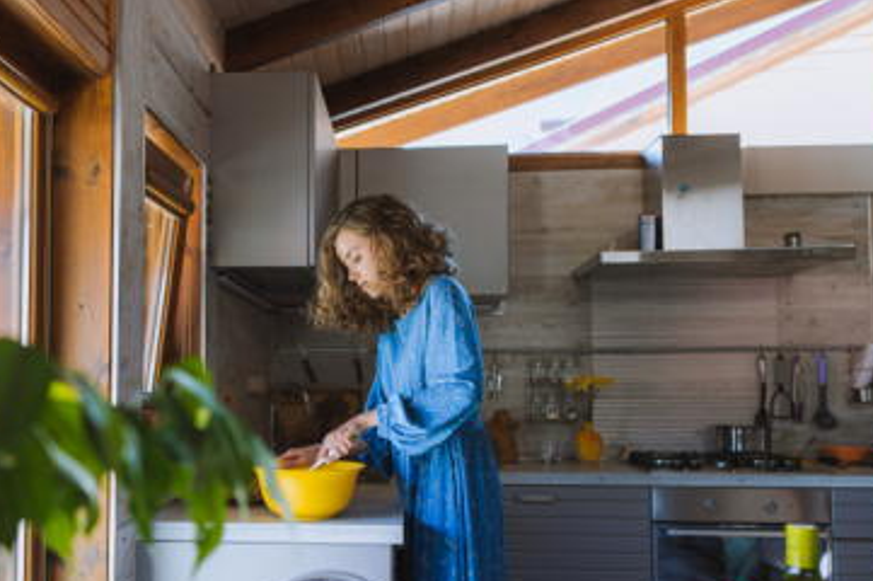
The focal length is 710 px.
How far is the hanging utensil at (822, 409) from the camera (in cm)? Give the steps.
Endpoints: (819, 354), (833, 428)
Actual span ≈ 34.6 cm
Span in the image = sqrt((833 - 819)^2 + (428 - 354)^2) = 75 px
Depth = focal length * actual span / span in the image = 710 * 34.6 / 75 = 327.5 cm
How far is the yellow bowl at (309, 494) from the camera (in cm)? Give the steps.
Endpoints: (256, 476), (363, 467)
Actual span ≈ 25.6 cm
Span in the image = sqrt((363 - 256)^2 + (476 - 467)^2) = 107 px
Depth = focal length * actual span / span in the image = 710 * 25.6 / 107 = 169.9 cm
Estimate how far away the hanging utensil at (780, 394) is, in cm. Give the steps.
Endpoints: (780, 353), (780, 419)
Actual span ≈ 30.7 cm
Span in the image = 419 - 353 = 66 px
Depth = focal length * actual span / span in the image = 710 * 30.7 / 66 = 330.3 cm
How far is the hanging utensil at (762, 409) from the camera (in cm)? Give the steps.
Endpoints: (761, 353), (761, 425)
Actual span ≈ 33.4 cm
Span in the image = 425 - 353 = 72 px
Depth = focal length * actual span / span in the image = 710 * 33.4 / 72 = 329.4 cm
